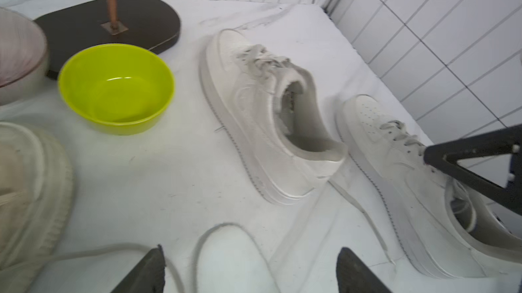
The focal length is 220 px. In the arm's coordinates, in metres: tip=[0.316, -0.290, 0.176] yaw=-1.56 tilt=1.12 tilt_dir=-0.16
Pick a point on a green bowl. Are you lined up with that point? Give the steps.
Green bowl: at (116, 82)
Where the gripper would land if it went straight down: (188, 281)
Offset right in the image ≈ -0.122 m
Offset up in the image ≈ 0.197 m
Image right, in the arm's axes = (cos(yaw), sin(yaw)) = (cos(-1.56), sin(-1.56)) = (0.011, -1.000)
Image up, in the arm's axes = (-sin(yaw), cos(yaw)) = (1.000, 0.011)
Move = offset right * image right + offset up * image up = -0.122 * (0.011, -1.000) + 0.197 * (1.000, 0.011) = (0.196, 0.124) m
Goal = tip + move = (0.316, -0.290) + (0.196, 0.124) = (0.512, -0.166) m
Length of the move = sqrt(0.196^2 + 0.124^2) = 0.232 m
Lined up (within 0.02 m)? 0.232 >= 0.02, so no
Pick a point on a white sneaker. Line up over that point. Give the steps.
White sneaker: at (259, 91)
Where the gripper would land if it went straight down: (188, 281)
Offset right in the image ≈ 0.042 m
Offset up in the image ≈ 0.166 m
Image right, in the arm's axes = (cos(yaw), sin(yaw)) = (cos(-1.56), sin(-1.56)) = (0.011, -1.000)
Image up, in the arm's axes = (-sin(yaw), cos(yaw)) = (1.000, 0.011)
Move = offset right * image right + offset up * image up = 0.042 * (0.011, -1.000) + 0.166 * (1.000, 0.011) = (0.166, -0.040) m
Goal = tip + move = (0.316, -0.290) + (0.166, -0.040) = (0.482, -0.330) m
Length of the move = sqrt(0.166^2 + (-0.040)^2) = 0.171 m
Lined up already (within 0.02 m)? 0.171 >= 0.02, so no
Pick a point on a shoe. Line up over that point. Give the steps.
Shoe: at (456, 241)
Where the gripper would land if it went straight down: (188, 281)
Offset right in the image ≈ 0.292 m
Offset up in the image ≈ 0.038 m
Image right, in the arm's axes = (cos(yaw), sin(yaw)) = (cos(-1.56), sin(-1.56)) = (0.011, -1.000)
Image up, in the arm's axes = (-sin(yaw), cos(yaw)) = (1.000, 0.011)
Move = offset right * image right + offset up * image up = 0.292 * (0.011, -1.000) + 0.038 * (1.000, 0.011) = (0.041, -0.292) m
Goal = tip + move = (0.316, -0.290) + (0.041, -0.292) = (0.357, -0.582) m
Length of the move = sqrt(0.041^2 + (-0.292)^2) = 0.295 m
Lined up already (within 0.02 m)? 0.295 >= 0.02, so no
